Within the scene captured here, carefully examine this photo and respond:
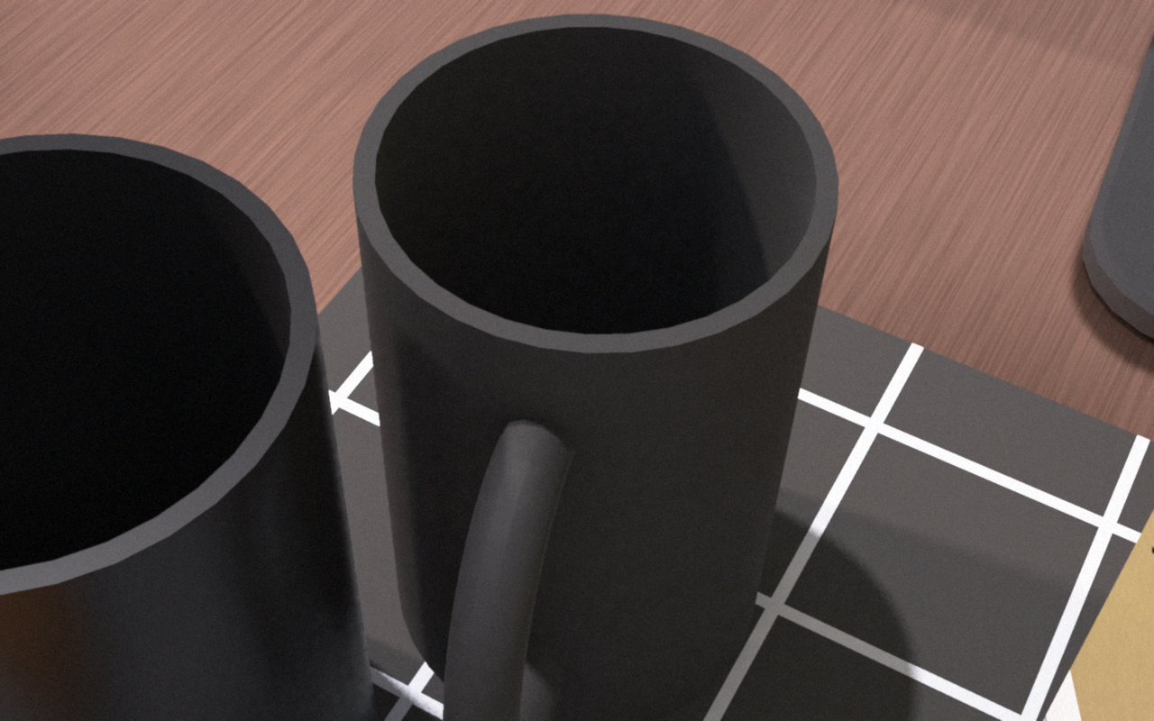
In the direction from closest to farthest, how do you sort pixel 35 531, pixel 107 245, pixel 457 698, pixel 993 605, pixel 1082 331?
pixel 457 698
pixel 107 245
pixel 35 531
pixel 993 605
pixel 1082 331

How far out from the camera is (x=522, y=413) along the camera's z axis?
0.212m

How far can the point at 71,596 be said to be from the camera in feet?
0.566

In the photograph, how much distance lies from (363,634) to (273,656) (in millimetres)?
46

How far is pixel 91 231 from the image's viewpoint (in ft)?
0.733

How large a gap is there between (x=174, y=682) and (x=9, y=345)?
0.068 m

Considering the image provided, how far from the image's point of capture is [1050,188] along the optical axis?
0.369 m

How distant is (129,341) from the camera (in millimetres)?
241

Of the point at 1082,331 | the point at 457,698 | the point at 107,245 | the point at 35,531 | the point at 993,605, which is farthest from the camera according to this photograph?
the point at 1082,331

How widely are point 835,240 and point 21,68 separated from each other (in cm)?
19.6

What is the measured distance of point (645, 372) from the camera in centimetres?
20.4

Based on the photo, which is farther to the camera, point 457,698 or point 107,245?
point 107,245

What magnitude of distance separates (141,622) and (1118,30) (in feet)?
1.019

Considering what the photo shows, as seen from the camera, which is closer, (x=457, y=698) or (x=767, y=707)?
(x=457, y=698)

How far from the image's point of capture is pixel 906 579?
0.301 metres

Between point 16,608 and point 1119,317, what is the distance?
0.812 ft

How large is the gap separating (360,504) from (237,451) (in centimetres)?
12.9

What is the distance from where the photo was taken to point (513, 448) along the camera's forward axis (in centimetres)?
20.7

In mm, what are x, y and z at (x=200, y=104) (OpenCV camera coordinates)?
(-88, -60, 380)

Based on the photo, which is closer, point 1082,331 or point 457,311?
point 457,311

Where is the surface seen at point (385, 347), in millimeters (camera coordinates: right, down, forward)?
(-27, -2, 226)

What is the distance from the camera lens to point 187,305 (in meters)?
0.232

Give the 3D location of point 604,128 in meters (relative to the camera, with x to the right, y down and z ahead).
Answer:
(0.004, -0.037, 0.256)
